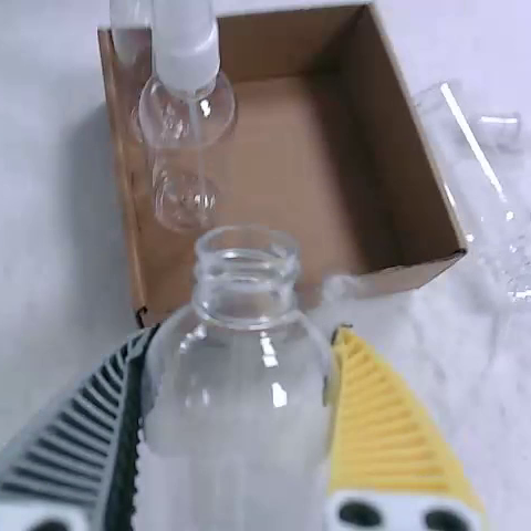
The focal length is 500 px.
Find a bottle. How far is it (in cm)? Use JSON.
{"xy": [241, 384], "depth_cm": 10.8}
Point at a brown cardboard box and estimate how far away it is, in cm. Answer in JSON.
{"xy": [332, 168], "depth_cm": 32.0}
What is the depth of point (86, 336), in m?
0.26
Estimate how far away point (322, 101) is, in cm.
33.9
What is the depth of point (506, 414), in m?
0.25
